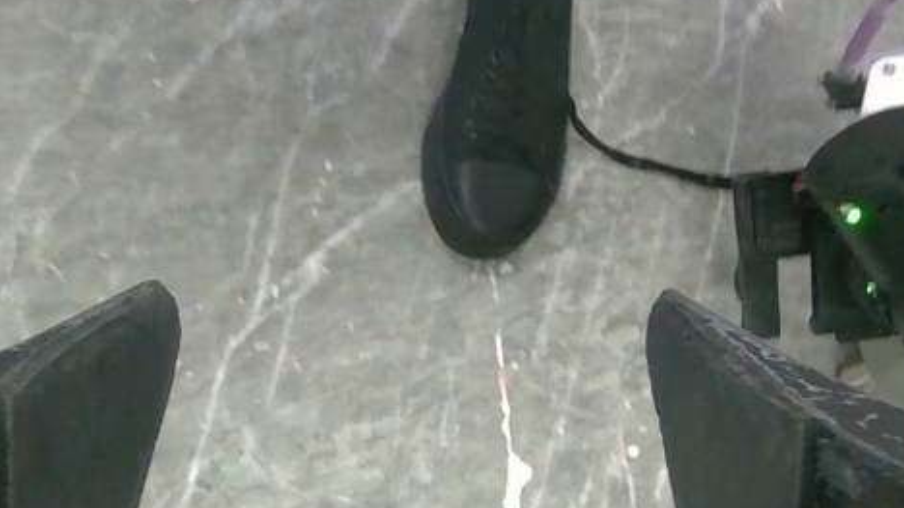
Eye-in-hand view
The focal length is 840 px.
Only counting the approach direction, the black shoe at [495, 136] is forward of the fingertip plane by 26.0 centimeters.
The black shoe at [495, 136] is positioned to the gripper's right.
